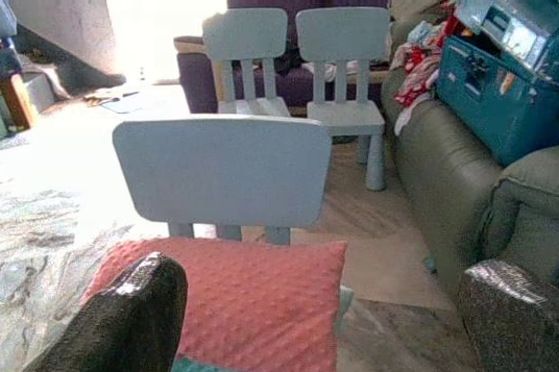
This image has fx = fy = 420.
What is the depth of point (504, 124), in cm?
91.2
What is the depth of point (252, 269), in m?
0.663
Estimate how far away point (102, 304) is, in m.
0.072
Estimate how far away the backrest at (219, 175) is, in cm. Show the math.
True span ≈ 35.5 cm
Endpoints: (122, 169), (324, 183)
Span in pixels = sqrt((324 - 122)^2 + (183 - 169)^2) = 202 px
Distance from the camera = focal length * true span / span in pixels = 420 * 35.5 / 202 = 73.8 cm
